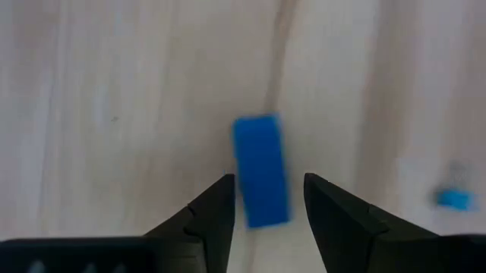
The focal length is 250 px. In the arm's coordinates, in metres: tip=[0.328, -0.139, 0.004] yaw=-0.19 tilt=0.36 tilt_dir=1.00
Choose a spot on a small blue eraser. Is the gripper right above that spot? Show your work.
Small blue eraser: at (255, 129)
Going straight down, the gripper lands at: (267, 181)
Error right in the image ≈ -0.006 m
Error up in the image ≈ 0.023 m
Image right, in the arm's axes = (cos(yaw), sin(yaw)) = (cos(-0.19), sin(-0.19)) = (0.982, -0.189)
Image up, in the arm's axes = (-sin(yaw), cos(yaw)) = (0.189, 0.982)
Move = error right × image right + error up × image up = -0.006 × (0.982, -0.189) + 0.023 × (0.189, 0.982) = (-0.002, 0.024) m
Target = tip + move = (0.328, -0.139) + (-0.002, 0.024) = (0.326, -0.115) m
Length of the move = √((-0.002)² + 0.024²) = 0.024 m
Lined up (within 0.02 m)? 0.024 ≥ 0.02, so no
